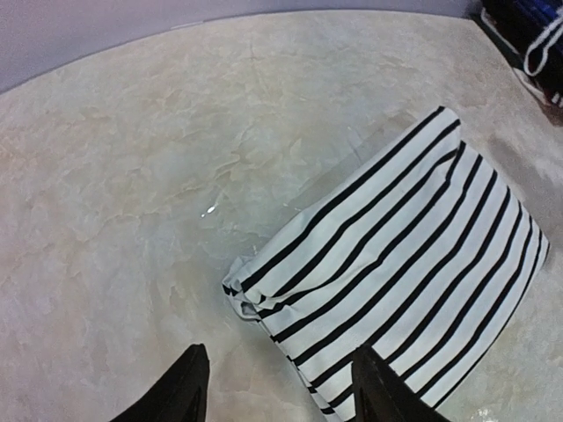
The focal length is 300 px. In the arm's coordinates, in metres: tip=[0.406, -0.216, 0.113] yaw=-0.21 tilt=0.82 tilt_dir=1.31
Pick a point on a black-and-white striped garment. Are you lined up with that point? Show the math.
Black-and-white striped garment: pixel (415, 261)
Going straight down, the gripper lands at: (272, 343)
Gap right in the picture ≈ 0.100 m
Gap up in the picture ≈ 0.052 m
Picture right, in the arm's axes = (cos(yaw), sin(yaw)) = (cos(-0.21), sin(-0.21)) = (0.978, -0.208)
Picture up, in the arm's axes = (-sin(yaw), cos(yaw)) = (0.208, 0.978)
Move = gap right × picture right + gap up × picture up = 0.100 × (0.978, -0.208) + 0.052 × (0.208, 0.978) = (0.109, 0.030) m
Target = tip + move = (0.406, -0.216) + (0.109, 0.030) = (0.515, -0.186) m
Distance to move = √(0.109² + 0.030²) = 0.113 m
Lined up (within 0.02 m)? 0.113 ≥ 0.02, so no
